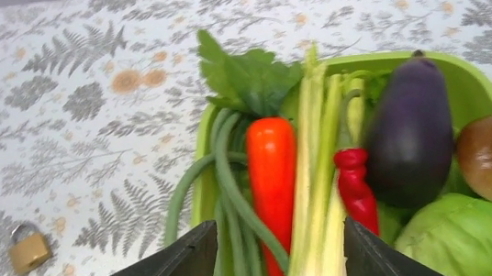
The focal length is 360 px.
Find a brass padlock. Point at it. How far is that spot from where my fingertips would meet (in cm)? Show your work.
Where the fingertips would meet: pixel (279, 228), depth ~ 14.9 cm
Brass padlock: pixel (30, 251), depth ~ 37.9 cm
Ahead = object depth - fingertip depth = 37.9 - 14.9 = 23.0 cm
Right of the fingertips ~ -26.7 cm
Down from the fingertips ~ 5.5 cm
Distance = sqrt(ahead**2 + right**2 + down**2) = sqrt(23.0**2 + (-26.7)**2 + 5.5**2) = 35.7 cm
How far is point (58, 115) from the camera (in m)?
0.47
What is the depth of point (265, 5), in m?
0.51
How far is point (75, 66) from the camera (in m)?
0.51
